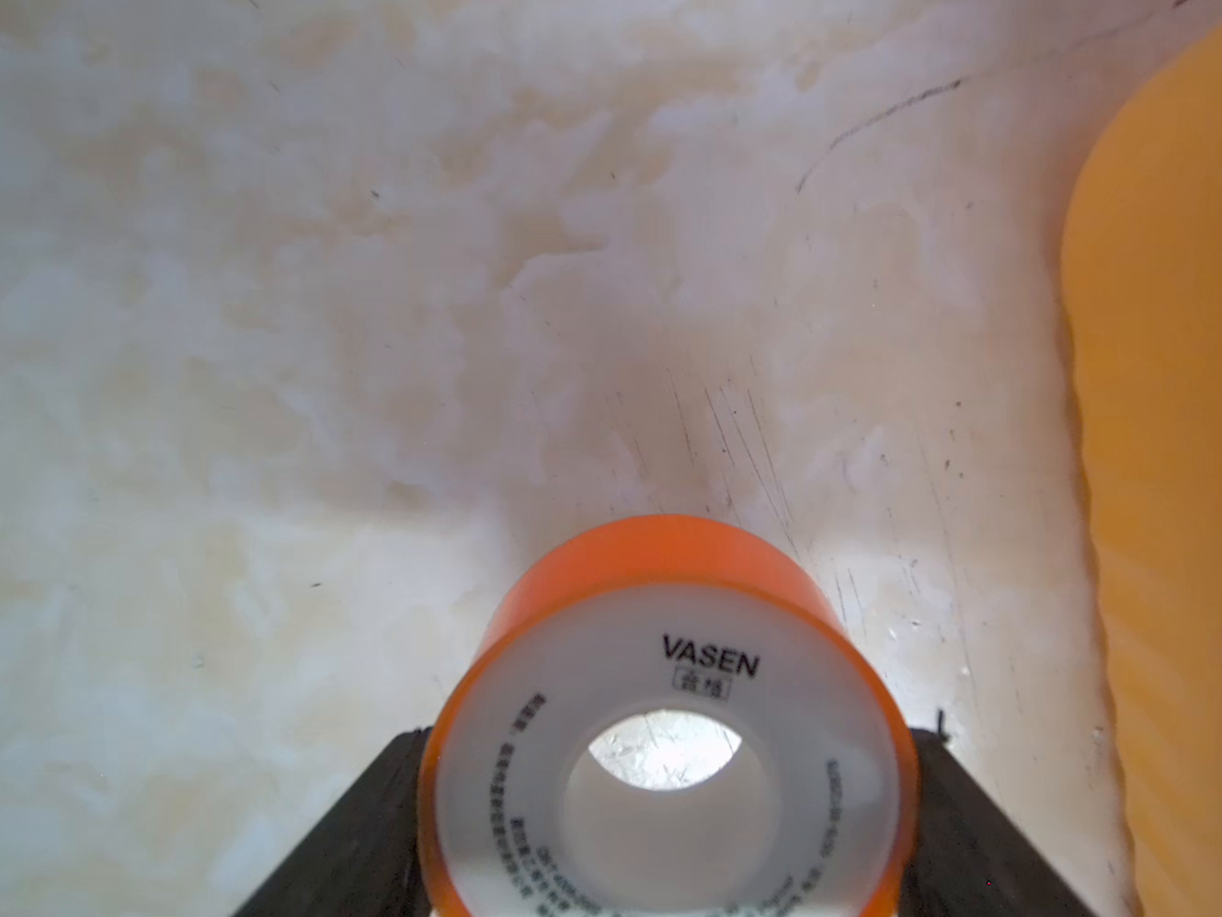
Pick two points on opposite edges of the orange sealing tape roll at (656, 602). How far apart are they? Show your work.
Actual size ~ 6.4 cm
Opposite edges: (425, 755), (917, 755)
Size in pixels = 917 - 425 = 492 px
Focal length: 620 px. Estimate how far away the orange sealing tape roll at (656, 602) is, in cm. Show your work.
Depth = focal length * actual size / size in pixels = 620 * 6.4 / 492 = 8.1 cm
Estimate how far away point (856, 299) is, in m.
0.137
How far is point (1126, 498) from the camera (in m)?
0.115
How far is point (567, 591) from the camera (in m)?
0.079
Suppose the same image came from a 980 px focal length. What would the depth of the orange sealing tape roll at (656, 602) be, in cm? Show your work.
Depth = focal length * actual size / size in pixels = 980 * 6.4 / 492 = 12.7 cm
